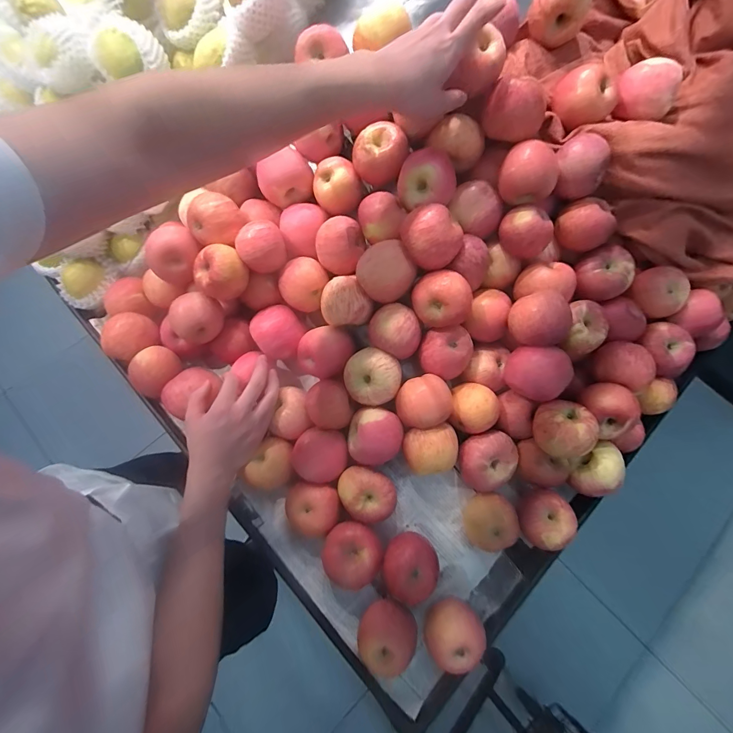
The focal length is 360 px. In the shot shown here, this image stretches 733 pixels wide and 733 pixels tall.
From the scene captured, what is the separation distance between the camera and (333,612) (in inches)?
18.72

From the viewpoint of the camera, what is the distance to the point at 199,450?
18.26 inches

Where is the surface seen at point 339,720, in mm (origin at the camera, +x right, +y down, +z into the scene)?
(-82, 1056, 1069)

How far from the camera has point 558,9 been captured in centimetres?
47.6

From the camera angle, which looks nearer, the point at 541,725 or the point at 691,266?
the point at 691,266

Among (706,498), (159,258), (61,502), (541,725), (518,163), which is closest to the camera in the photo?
(61,502)

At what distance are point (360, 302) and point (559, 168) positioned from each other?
1.010 feet

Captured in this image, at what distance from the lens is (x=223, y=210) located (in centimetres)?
48.9

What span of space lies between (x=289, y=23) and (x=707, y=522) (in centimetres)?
206.2

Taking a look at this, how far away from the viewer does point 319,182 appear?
50.8 centimetres

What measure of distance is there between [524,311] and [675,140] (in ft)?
1.02

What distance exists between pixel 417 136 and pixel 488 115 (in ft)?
0.30

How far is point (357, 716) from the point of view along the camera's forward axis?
1049 millimetres

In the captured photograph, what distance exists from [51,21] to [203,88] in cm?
44.6

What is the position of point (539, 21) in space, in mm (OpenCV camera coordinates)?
(236, -472, 490)

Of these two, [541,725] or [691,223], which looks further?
[541,725]

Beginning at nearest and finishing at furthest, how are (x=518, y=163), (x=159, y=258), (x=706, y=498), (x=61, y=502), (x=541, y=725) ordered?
(x=61, y=502)
(x=518, y=163)
(x=159, y=258)
(x=541, y=725)
(x=706, y=498)

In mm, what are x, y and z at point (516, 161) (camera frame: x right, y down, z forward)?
(187, -256, 447)

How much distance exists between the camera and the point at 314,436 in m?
0.49

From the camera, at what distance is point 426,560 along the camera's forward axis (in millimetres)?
458

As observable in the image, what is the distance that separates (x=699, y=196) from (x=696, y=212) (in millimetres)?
21

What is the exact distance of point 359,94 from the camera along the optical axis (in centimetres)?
35.2

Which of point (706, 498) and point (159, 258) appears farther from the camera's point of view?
point (706, 498)
